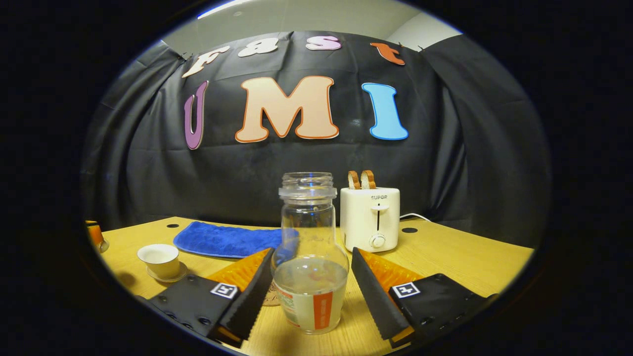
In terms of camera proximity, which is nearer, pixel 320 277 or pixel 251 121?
pixel 320 277

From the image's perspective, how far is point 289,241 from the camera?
0.339ft

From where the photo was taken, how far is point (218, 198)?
0.55m

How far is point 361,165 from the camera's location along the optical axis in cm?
53.9

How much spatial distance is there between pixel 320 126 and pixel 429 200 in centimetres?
56.4

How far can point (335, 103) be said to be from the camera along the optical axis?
52.5cm

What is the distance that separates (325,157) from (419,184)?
39.4 centimetres

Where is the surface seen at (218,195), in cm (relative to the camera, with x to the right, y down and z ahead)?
(-40.3, 6.2, 54.8)

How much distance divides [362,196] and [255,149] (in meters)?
0.42

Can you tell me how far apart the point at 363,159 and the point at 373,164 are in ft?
0.14

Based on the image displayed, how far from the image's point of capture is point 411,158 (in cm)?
53.3

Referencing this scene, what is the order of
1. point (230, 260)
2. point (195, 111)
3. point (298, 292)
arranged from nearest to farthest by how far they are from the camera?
point (298, 292) → point (230, 260) → point (195, 111)

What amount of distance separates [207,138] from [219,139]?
65 millimetres

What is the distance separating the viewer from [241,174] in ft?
1.77

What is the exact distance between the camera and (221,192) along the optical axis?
54.9 cm

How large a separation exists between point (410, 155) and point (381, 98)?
0.950ft

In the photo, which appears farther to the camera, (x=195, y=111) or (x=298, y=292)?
(x=195, y=111)

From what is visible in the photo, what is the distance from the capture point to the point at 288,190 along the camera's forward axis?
0.10 metres

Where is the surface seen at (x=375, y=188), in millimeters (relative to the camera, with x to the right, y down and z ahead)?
(151, 19, 394)

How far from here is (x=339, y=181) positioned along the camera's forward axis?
54.4cm

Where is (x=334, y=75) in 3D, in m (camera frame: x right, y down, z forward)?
(0.070, -0.509, 0.524)

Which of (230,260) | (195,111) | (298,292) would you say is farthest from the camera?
(195,111)
